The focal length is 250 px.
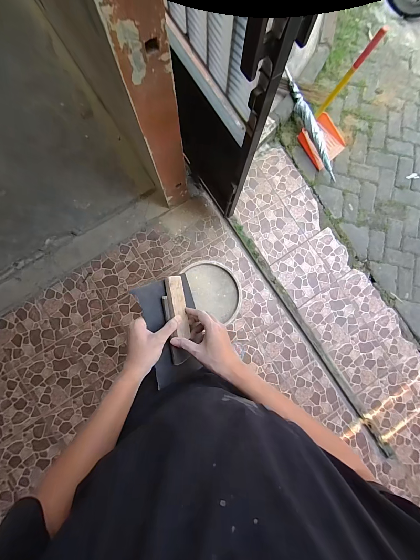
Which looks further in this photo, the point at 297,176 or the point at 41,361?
the point at 297,176

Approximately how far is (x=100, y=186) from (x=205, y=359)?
1.337 m

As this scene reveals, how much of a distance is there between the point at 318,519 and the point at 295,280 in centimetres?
138.2

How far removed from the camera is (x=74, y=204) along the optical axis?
1.378m

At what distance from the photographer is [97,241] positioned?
56.29 inches

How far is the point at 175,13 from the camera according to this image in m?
0.707

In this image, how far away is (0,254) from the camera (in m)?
1.360

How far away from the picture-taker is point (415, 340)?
154.5cm

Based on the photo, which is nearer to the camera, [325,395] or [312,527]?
[312,527]

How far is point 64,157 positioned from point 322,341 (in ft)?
6.055

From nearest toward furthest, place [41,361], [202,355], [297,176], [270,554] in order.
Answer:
[270,554]
[202,355]
[41,361]
[297,176]

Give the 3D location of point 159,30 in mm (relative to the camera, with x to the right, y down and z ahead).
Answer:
(-108, -532, 536)

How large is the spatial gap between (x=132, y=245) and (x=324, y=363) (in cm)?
130.6

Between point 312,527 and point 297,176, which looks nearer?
point 312,527

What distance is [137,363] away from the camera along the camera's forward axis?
455mm

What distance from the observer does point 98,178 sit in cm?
144.4

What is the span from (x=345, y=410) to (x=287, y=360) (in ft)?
1.415

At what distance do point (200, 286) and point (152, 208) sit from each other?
2.096 ft

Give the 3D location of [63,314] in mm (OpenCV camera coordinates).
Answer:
(-815, 195, 1399)

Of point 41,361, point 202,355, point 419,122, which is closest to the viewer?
point 202,355

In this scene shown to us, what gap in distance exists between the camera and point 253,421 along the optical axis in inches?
12.64

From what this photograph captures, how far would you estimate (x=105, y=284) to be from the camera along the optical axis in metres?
1.426

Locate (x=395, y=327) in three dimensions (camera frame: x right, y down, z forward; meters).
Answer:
(1.118, 0.288, 1.514)
